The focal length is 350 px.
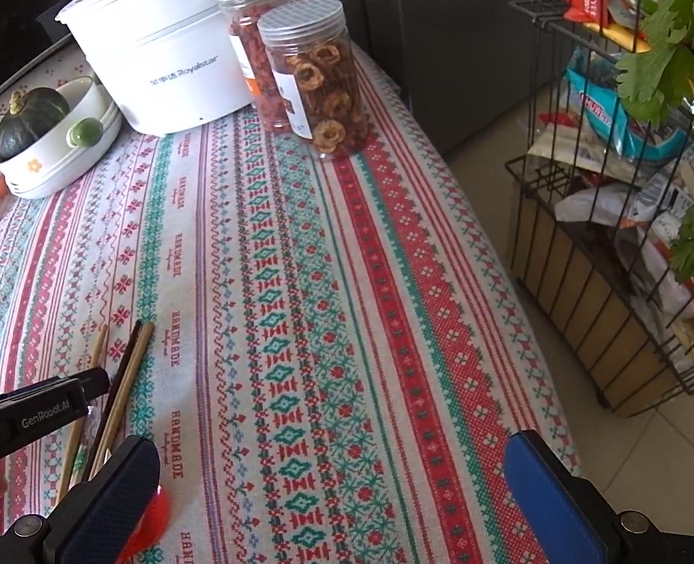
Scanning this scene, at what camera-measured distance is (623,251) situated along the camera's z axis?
31.6 cm

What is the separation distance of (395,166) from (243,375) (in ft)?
0.606

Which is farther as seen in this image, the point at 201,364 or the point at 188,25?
the point at 188,25

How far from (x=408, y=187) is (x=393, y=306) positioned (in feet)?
0.322

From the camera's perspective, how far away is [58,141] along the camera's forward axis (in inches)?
13.17

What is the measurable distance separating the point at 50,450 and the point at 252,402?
0.159m

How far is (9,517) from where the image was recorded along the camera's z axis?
0.184 m

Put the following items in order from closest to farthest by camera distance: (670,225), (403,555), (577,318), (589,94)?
(403,555)
(670,225)
(589,94)
(577,318)

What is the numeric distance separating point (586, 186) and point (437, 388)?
27.2 centimetres

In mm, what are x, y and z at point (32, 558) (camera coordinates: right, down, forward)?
(-58, 49, 46)

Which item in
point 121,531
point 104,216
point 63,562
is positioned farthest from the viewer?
point 104,216

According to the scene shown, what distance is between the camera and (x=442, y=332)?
0.704 feet

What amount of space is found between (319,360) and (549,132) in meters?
0.319

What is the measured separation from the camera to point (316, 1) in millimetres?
241

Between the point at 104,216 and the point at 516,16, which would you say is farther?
the point at 516,16

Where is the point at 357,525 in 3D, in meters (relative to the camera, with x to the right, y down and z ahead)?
(0.005, 0.112, 0.168)

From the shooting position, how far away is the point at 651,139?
232 millimetres

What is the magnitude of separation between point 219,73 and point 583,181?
0.350 m

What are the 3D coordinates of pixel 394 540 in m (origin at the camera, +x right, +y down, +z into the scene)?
(0.022, 0.115, 0.159)

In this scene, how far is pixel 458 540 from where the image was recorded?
6.02 inches

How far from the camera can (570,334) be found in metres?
0.441

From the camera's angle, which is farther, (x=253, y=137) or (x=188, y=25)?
(x=253, y=137)

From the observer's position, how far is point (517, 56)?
0.687 meters
